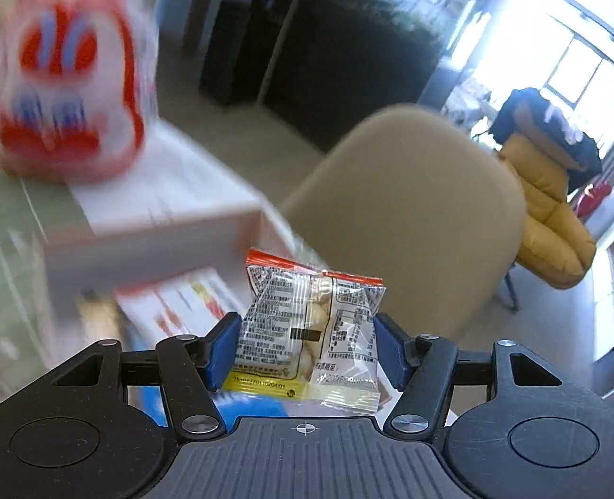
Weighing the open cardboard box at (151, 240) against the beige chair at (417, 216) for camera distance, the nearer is the open cardboard box.
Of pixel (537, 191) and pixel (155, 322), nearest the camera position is pixel (155, 322).
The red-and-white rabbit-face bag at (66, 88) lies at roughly 0.257 meters from the camera.
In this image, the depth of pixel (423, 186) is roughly 0.600 meters.
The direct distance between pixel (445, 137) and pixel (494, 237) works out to 0.197 meters.
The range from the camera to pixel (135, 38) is 0.267 meters.
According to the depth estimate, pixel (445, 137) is 0.581 meters from the camera.
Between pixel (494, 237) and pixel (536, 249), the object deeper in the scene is pixel (536, 249).
